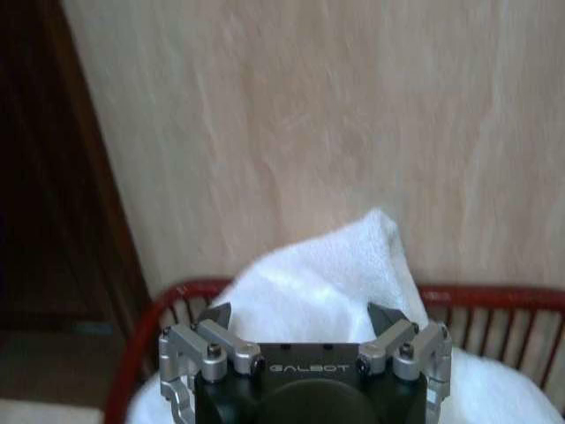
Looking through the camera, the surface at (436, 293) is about 24 cm away.
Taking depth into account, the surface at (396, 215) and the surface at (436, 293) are 6 cm apart.
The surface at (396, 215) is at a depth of 23 cm.
